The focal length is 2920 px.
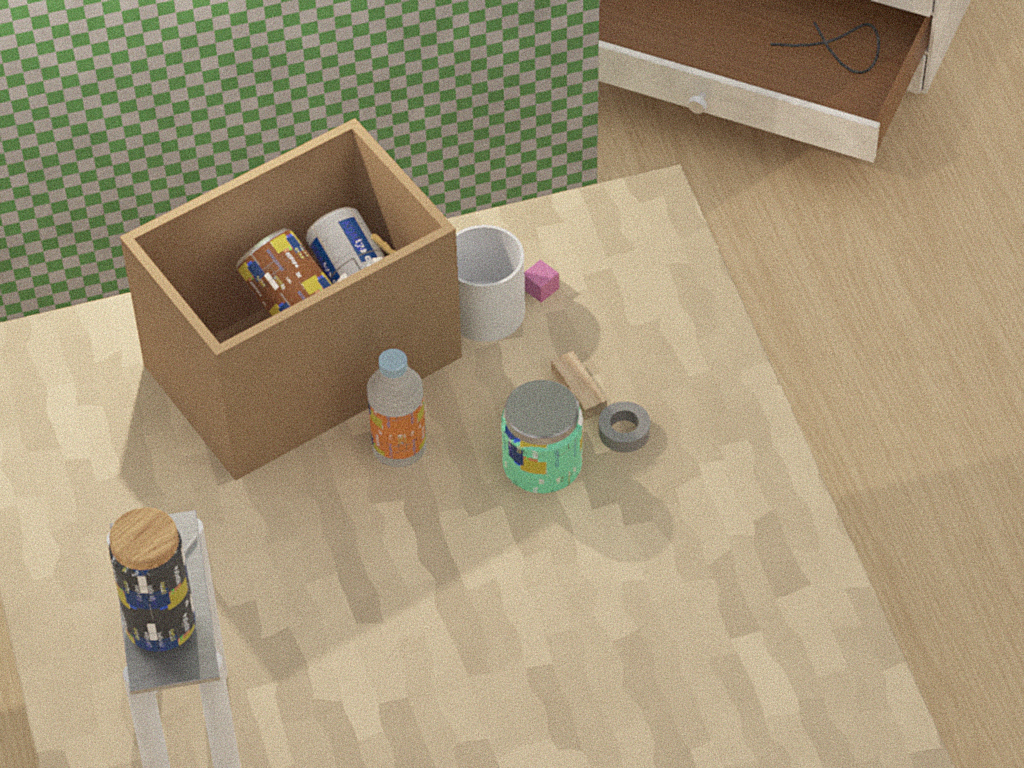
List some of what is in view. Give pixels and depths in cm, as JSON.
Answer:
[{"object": "bottle", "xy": [396, 411], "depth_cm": 313.0}]

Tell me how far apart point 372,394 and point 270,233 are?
25.3 centimetres

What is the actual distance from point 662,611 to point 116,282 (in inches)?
43.85

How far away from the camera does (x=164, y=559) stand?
2.64m

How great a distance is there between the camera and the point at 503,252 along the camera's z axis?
3.32 m

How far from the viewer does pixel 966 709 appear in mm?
3725

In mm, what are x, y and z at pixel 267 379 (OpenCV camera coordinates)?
(-261, -5, 3110)

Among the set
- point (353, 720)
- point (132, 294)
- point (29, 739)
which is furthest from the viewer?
point (29, 739)

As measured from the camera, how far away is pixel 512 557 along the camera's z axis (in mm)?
3131

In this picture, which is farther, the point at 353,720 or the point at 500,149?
the point at 500,149

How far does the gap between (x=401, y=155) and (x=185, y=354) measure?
79.8 cm

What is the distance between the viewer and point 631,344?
3311 millimetres

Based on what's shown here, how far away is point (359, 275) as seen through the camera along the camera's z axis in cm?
309.2

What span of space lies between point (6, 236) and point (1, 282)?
0.09 meters

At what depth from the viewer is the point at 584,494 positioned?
3181 mm

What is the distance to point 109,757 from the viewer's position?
298.4cm

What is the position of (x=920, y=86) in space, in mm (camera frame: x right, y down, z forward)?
(613, -447, 4380)

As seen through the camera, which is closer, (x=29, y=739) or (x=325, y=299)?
(x=325, y=299)
